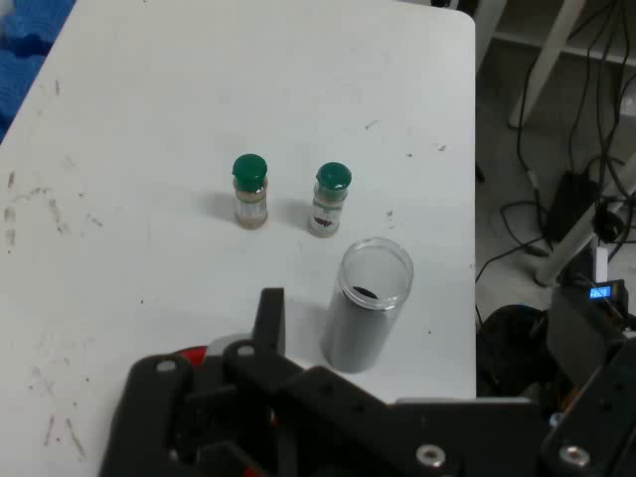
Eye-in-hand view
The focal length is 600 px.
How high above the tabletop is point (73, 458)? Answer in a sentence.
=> It's 0 millimetres up.
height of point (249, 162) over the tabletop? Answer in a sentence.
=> It's 100 millimetres up.
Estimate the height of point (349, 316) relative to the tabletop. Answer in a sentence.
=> Its height is 130 millimetres.
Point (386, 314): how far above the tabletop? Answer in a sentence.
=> It's 147 millimetres up.
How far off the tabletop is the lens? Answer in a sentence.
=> The camera is at 618 millimetres.
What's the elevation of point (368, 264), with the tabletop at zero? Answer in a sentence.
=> Its height is 164 millimetres.
